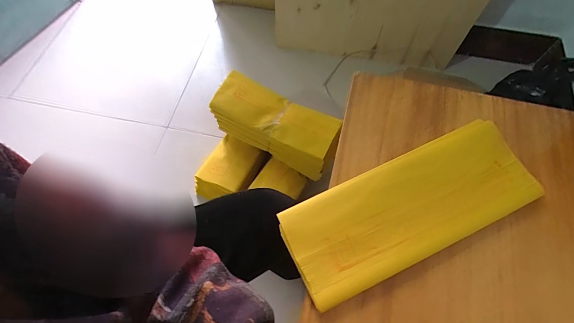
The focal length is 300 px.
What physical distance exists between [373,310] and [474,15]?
0.946 m

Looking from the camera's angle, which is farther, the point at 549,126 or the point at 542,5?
the point at 542,5

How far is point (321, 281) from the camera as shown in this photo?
338 millimetres

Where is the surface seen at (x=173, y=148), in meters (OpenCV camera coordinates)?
(-0.370, -0.044, 0.983)

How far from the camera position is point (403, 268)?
34.9 cm

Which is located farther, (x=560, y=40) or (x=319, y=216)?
(x=560, y=40)

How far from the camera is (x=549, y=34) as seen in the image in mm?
955

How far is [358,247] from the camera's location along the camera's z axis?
0.354 m

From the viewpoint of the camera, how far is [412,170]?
1.251ft

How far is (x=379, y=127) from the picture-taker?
1.423 feet

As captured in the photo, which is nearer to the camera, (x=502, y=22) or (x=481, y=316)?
(x=481, y=316)

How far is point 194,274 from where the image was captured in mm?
292

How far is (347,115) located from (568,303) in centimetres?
33.9

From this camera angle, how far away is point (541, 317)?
333 mm

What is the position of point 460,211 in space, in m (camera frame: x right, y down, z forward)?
(0.215, 0.062, 0.372)

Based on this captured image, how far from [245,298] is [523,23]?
1.178m

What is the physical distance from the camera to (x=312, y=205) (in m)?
0.373

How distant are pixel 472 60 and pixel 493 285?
0.945m

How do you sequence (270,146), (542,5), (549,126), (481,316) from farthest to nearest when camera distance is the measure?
(542,5) → (270,146) → (549,126) → (481,316)

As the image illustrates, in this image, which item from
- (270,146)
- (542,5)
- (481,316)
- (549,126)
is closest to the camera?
(481,316)

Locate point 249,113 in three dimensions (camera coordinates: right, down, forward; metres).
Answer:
(-0.088, -0.114, 0.706)

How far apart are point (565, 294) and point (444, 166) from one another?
19.2 centimetres

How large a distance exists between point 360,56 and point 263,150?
540mm
